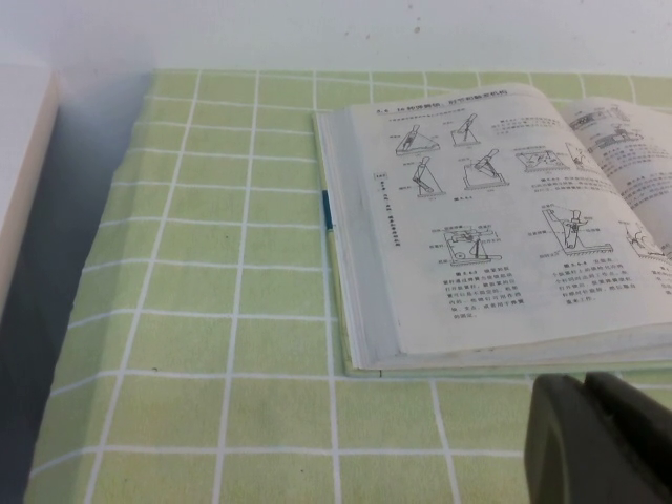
The surface at <393, 139> and the surface at <129, 307>: which of them is farther from the lens?
The surface at <393, 139>.

The surface at <614, 30> and the surface at <23, 168>: which of them is farther from the lens?
The surface at <614, 30>.

The surface at <407, 308> and the surface at <233, 227>: which of them is farther from the lens?
The surface at <233, 227>.

Guess how far the surface at <111, 248> is from the lens.
0.362 m.

